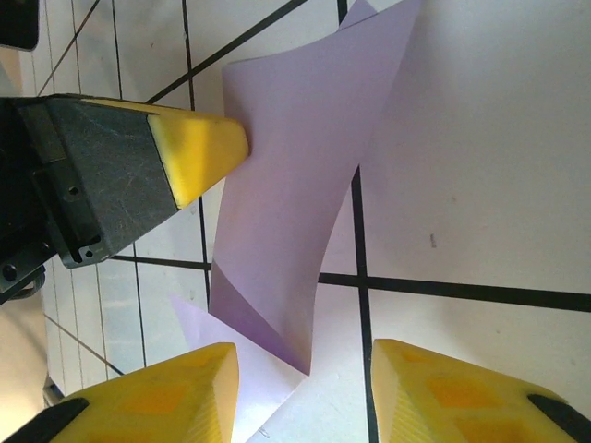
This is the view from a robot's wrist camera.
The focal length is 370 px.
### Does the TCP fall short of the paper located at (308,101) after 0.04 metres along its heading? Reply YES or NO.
YES

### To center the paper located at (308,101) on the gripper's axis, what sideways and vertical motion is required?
0.003 metres right and 0.054 metres up

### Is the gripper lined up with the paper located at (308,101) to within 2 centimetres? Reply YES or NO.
NO

